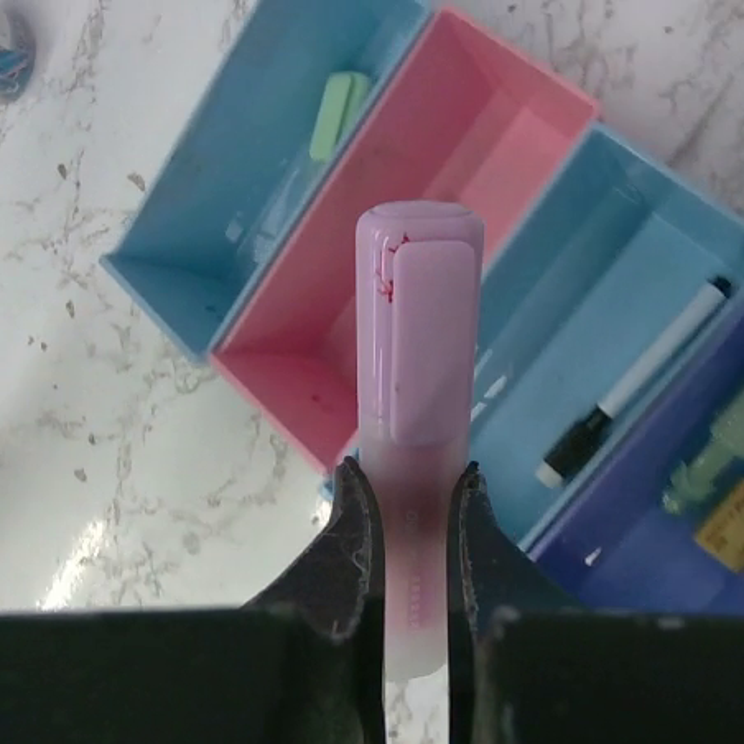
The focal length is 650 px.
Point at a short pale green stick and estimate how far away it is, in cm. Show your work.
Location: (339, 112)
Opposite edges: (313, 161), (354, 71)
Size in the image = √((354 − 313)² + (161 − 71)²) = 99 px
Physical size ≈ 4.5 cm
Depth = focal length × physical size ÷ size in the image = 650 × 4.5 ÷ 99 = 29.5 cm
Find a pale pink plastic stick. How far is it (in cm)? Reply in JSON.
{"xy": [415, 330], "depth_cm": 11.7}
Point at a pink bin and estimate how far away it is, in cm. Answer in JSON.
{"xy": [468, 183], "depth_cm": 30.1}
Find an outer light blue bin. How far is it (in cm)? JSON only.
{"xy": [223, 198], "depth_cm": 31.5}
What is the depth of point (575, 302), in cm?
28.4
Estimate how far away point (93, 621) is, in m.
0.034
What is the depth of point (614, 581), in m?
0.283
